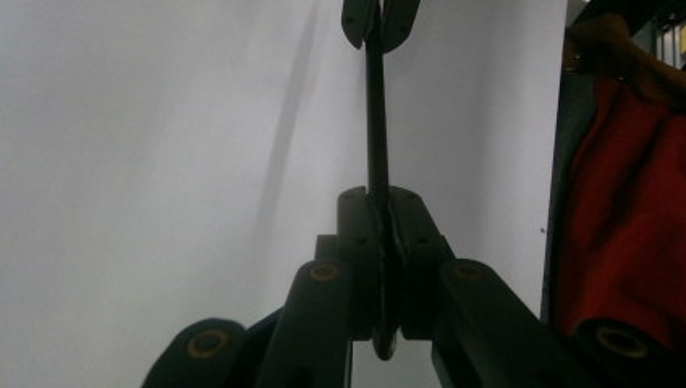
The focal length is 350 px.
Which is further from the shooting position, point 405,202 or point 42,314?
point 42,314

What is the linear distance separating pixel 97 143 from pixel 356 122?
10.7 cm

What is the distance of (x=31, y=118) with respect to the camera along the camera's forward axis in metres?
0.137

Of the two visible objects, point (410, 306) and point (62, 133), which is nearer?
point (410, 306)

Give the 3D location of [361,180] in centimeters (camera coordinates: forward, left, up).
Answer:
(15.3, -0.8, 0.6)

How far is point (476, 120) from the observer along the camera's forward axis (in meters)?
0.169

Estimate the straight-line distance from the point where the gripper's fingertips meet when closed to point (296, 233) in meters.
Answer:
0.043

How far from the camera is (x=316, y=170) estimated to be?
0.151 metres

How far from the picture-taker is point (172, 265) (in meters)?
0.133

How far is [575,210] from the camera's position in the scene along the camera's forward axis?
8.78 inches

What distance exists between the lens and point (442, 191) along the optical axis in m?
0.158

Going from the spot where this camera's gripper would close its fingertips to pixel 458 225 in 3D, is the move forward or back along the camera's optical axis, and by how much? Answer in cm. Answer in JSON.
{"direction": "forward", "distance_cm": 4.2}

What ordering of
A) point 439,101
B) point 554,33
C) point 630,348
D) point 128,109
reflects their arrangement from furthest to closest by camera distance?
point 554,33 > point 439,101 > point 128,109 > point 630,348

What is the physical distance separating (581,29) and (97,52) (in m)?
0.411

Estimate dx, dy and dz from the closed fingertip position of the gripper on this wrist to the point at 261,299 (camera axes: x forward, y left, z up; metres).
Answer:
(0.022, 0.041, -0.033)

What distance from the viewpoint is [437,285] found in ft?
0.238

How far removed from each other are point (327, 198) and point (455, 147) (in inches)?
2.56

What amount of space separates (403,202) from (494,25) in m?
0.141

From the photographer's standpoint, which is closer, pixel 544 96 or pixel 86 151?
pixel 86 151

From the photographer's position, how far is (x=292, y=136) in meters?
0.153

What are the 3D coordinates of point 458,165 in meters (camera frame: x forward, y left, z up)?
(0.162, -0.053, 0.013)

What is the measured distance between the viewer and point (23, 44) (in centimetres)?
14.4

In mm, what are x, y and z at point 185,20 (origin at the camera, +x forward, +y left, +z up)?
(157, 72, 79)

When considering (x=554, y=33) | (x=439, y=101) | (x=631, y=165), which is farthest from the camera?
(x=631, y=165)

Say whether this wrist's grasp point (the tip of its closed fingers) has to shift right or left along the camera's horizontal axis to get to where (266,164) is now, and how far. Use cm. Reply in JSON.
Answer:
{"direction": "left", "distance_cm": 4.2}

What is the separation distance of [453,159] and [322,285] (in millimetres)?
114

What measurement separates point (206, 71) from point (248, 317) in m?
0.106
